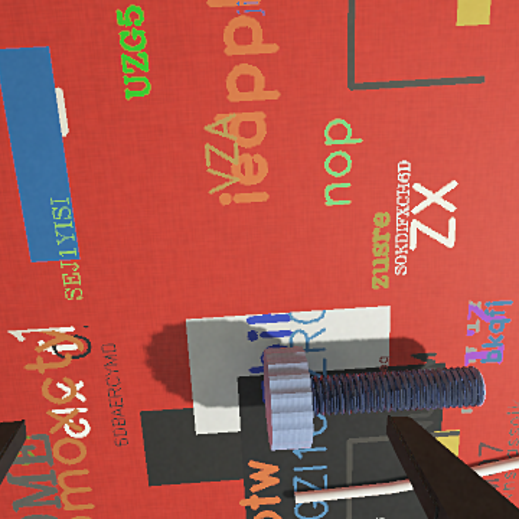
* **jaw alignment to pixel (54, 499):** left 9.1 cm; down 12.8 cm
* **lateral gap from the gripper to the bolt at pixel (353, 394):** right 6.7 cm
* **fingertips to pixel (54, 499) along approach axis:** 12.7 cm
